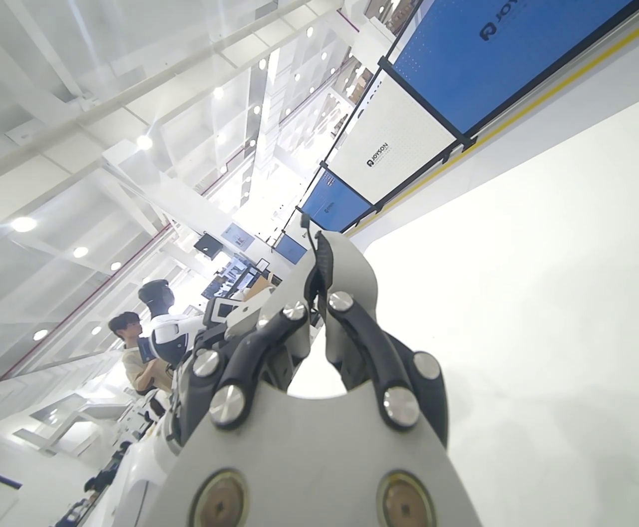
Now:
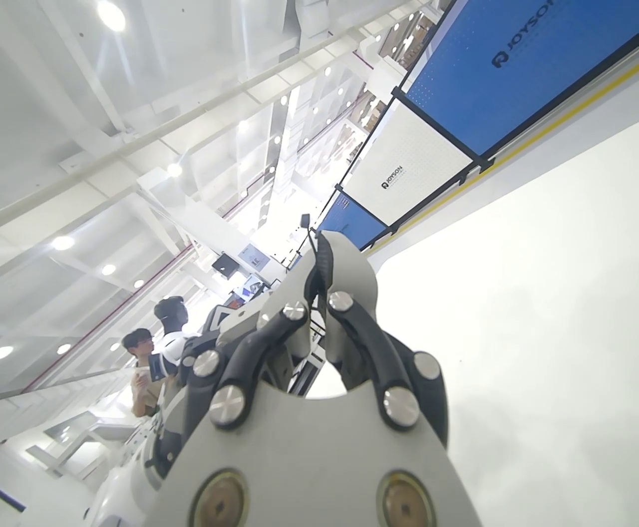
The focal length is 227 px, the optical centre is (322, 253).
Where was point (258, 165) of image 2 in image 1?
[238, 138]
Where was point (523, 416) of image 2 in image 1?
[483, 384]
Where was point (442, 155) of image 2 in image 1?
[427, 133]
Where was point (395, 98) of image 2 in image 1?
[382, 69]
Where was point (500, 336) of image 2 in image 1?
[470, 318]
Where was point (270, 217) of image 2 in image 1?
[253, 195]
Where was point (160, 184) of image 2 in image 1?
[129, 158]
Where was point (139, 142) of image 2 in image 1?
[100, 109]
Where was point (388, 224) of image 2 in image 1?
[373, 203]
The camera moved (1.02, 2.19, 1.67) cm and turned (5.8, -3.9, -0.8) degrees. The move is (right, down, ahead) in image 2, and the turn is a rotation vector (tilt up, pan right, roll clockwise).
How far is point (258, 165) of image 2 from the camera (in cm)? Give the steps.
In image 1: (238, 138)
Lens distortion: small
With the camera's turn undone = (238, 138) rotated by (-5.8, 3.9, 0.8) degrees = (260, 167)
Shift in x = 260 - 258 = 2 px, too small to triangulate
Depth ~ 833.8 cm
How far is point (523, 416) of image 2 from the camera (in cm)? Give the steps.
In image 1: (483, 384)
Lens distortion: small
With the camera's turn undone = (483, 384) rotated by (-5.8, 3.9, 0.8) degrees = (518, 428)
Shift in y = 428 - 416 = 12 px
Pixels from centre = 428 - 253 = 175 px
Depth = (focal length * move down - pixels from centre * move ahead) / shift = (227 * 2.19 - 175 * 1.67) / 12 = (497.13 - 292.25) / 12 = 204.88 / 12 = 17.1 cm
